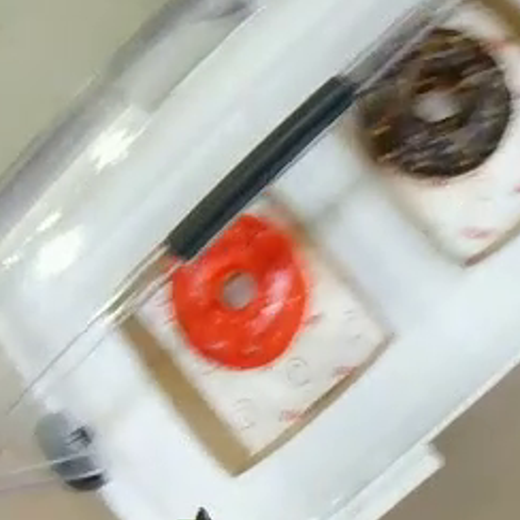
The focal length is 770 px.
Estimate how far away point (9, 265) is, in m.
0.331
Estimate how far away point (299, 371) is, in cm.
46.9
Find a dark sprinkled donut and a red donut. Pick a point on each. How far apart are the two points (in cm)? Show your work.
Dark sprinkled donut: at (437, 114), depth: about 44.3 cm
Red donut: at (239, 297), depth: about 46.0 cm
Difference across the image: about 15.9 cm
Depth difference = 46.0 - 44.3 = 1.7 cm
Total distance = sqrt(difference across the image^2 + depth difference^2) = sqrt(15.9^2 + 1.7^2) = 16.0 cm
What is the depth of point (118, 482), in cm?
46.9
